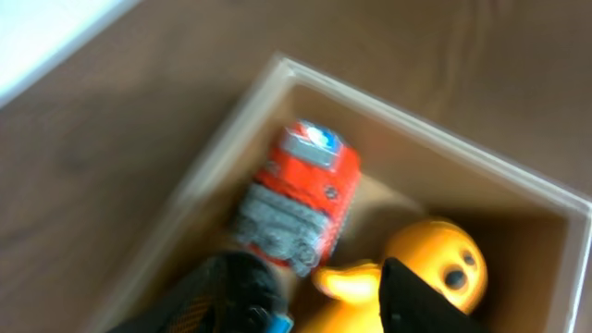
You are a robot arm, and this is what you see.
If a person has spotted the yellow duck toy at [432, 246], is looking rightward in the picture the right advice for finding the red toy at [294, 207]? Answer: no
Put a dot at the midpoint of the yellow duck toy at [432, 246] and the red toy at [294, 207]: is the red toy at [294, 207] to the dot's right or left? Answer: left
